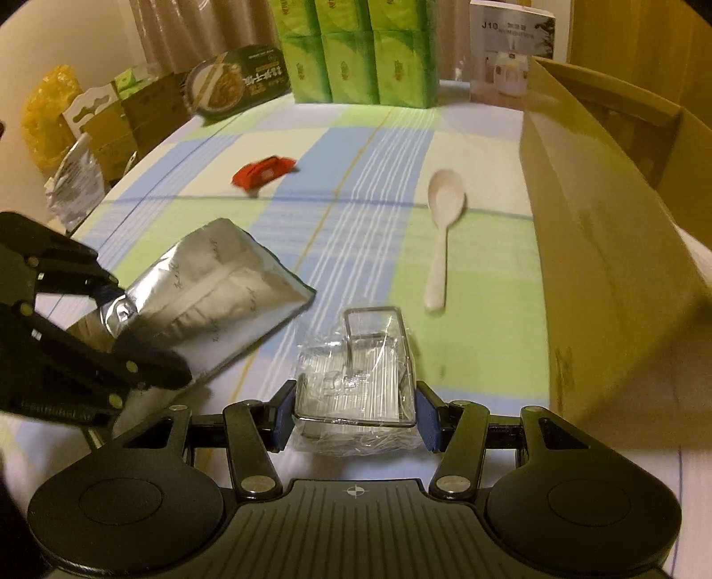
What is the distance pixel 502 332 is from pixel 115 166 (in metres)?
1.352

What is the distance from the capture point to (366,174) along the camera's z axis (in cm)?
32.7

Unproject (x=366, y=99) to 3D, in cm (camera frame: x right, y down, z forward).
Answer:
(2.1, -33.3, 45.9)

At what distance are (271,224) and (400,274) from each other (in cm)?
13.5

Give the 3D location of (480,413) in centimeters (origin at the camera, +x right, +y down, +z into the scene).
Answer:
(3.7, 3.0, 8.8)

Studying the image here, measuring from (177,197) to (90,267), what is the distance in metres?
0.250

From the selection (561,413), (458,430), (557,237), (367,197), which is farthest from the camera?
(367,197)

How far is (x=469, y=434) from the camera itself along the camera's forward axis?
7.6cm

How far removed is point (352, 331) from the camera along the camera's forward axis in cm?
15.2

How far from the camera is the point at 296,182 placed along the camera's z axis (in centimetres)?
33.5

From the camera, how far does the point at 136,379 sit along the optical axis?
0.429 ft

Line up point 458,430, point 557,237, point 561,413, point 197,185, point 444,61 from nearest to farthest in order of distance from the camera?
point 458,430 < point 561,413 < point 557,237 < point 197,185 < point 444,61

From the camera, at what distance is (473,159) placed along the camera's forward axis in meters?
0.331

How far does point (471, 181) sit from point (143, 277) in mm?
297

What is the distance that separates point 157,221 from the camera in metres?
0.336

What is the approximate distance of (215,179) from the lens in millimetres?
373

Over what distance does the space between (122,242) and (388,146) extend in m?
0.340

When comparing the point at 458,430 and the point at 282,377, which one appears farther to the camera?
the point at 282,377

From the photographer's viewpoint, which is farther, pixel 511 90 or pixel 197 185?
pixel 511 90

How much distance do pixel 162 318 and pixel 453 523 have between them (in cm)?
17.1

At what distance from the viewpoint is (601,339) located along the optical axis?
0.111 meters

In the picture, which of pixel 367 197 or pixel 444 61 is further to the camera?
pixel 444 61

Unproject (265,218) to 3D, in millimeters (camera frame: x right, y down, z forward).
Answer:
(-84, -85, 303)
